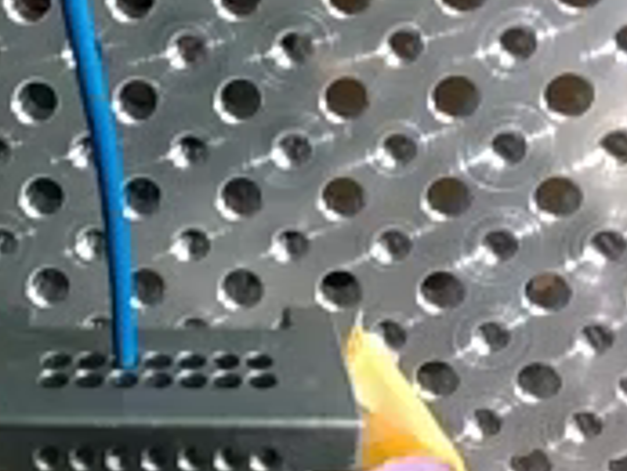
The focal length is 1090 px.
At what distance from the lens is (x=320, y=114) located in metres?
0.212

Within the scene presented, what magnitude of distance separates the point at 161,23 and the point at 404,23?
45 mm

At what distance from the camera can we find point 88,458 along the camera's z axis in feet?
0.389

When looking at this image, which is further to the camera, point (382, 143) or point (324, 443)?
point (382, 143)

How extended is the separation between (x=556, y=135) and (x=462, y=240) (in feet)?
0.088

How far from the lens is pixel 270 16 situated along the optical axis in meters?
0.204

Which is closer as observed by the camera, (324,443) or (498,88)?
(324,443)

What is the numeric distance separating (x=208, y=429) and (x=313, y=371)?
1.5 centimetres

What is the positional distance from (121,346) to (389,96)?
10.2cm

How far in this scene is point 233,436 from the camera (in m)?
0.118

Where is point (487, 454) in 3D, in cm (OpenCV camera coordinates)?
(3.6, 4.6, 24.2)

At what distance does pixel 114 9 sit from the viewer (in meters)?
0.203

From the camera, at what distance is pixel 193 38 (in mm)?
207

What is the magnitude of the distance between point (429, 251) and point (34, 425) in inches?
4.80

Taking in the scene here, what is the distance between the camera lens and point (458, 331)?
0.230 m

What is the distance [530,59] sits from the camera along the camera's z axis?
20.9 cm

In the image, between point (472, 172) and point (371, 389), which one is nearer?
point (371, 389)

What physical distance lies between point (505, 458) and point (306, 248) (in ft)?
0.208

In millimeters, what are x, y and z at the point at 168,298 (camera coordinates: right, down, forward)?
(-30, 13, 226)

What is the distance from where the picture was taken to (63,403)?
11.8cm

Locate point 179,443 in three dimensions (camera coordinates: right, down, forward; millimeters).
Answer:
(-14, 23, 117)
